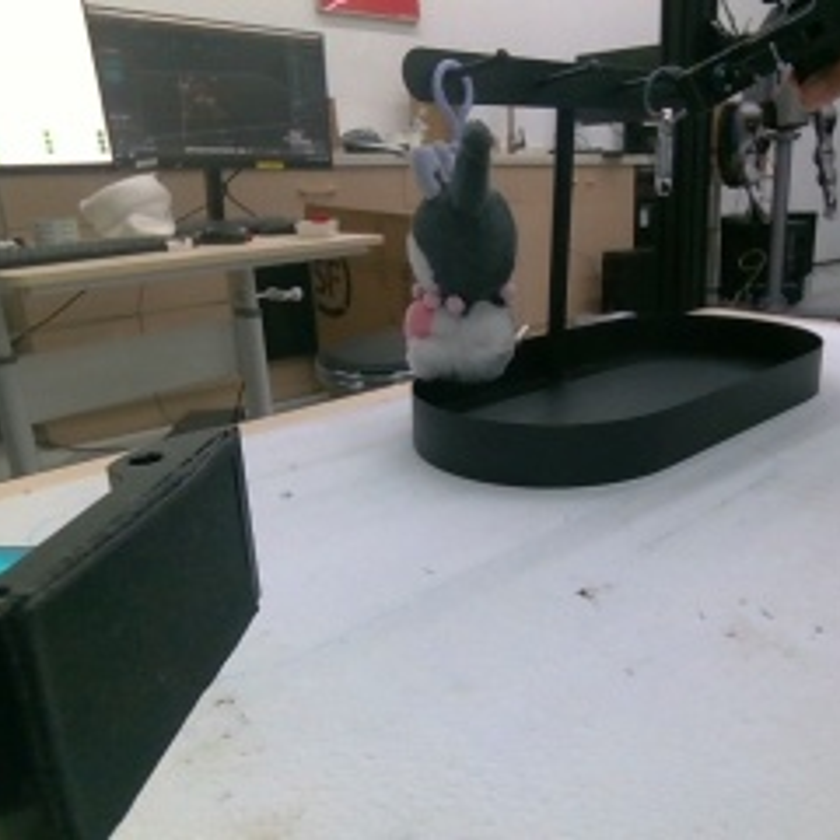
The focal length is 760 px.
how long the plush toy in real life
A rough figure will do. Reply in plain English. Judging from the image, the plush toy is about 13 cm long.
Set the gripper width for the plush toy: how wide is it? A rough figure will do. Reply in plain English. From the image, the width of the plush toy is estimated at 5 cm.
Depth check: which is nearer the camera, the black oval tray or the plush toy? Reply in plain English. For the black oval tray versus the plush toy, closer to the camera is the plush toy.
